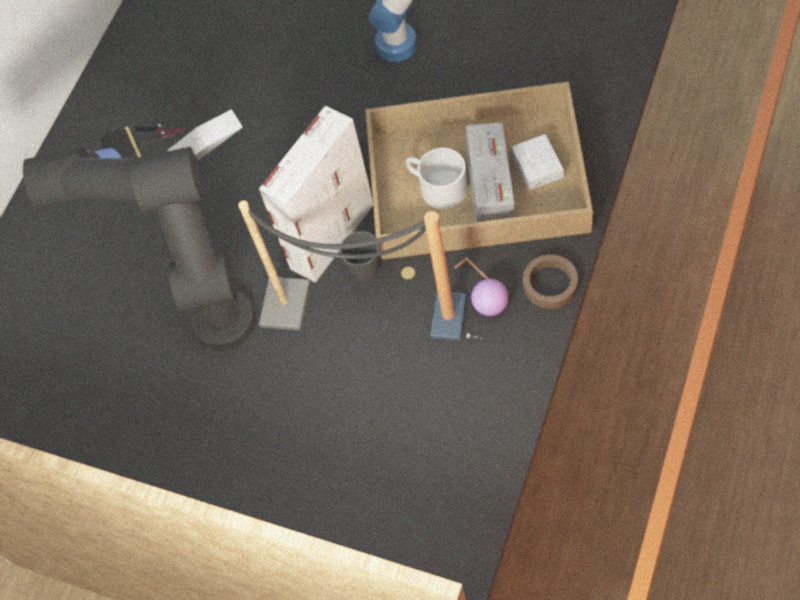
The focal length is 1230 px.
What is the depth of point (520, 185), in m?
2.374
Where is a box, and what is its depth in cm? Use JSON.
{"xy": [489, 172], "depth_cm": 230.7}
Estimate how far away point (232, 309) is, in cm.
223.7
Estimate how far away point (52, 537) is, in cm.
232.9
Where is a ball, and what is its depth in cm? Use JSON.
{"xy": [489, 297], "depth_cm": 220.0}
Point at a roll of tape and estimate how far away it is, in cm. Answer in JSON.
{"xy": [550, 263], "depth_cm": 227.5}
